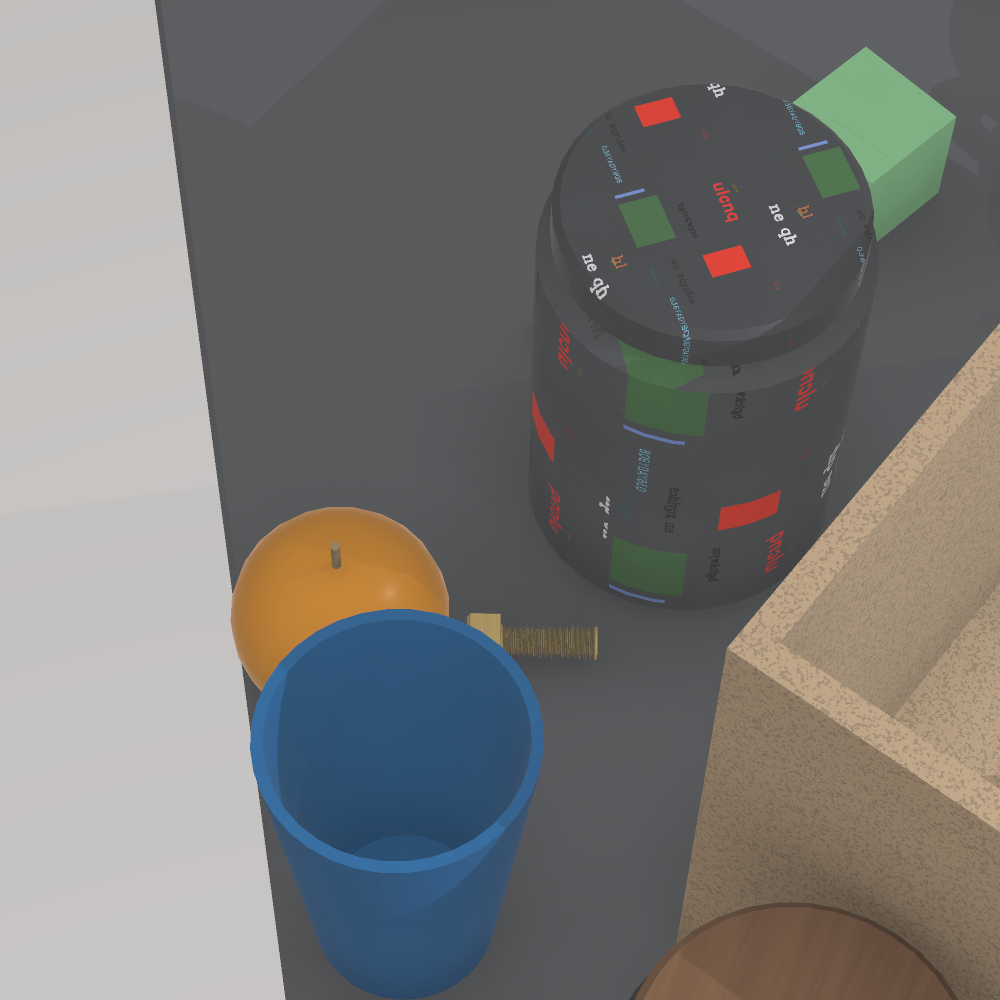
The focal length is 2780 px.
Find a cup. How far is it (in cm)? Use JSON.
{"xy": [399, 784], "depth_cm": 74.2}
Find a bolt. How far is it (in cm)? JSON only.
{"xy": [536, 638], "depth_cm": 78.8}
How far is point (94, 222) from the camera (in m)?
1.67
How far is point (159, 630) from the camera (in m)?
1.53
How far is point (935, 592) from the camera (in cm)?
73.0
